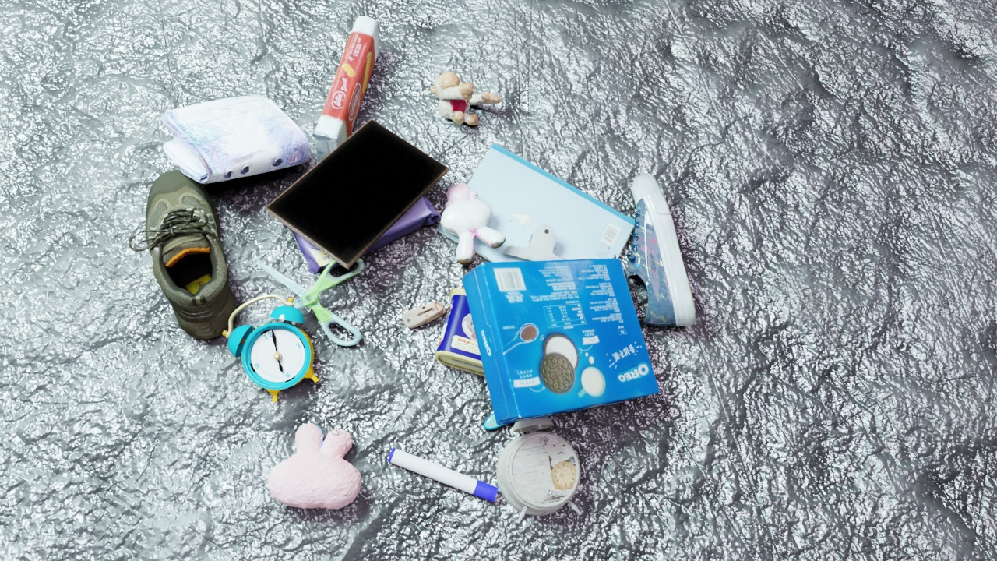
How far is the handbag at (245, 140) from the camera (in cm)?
96.6
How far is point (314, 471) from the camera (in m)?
0.835
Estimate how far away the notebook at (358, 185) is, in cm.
96.4
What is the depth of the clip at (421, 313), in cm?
97.3
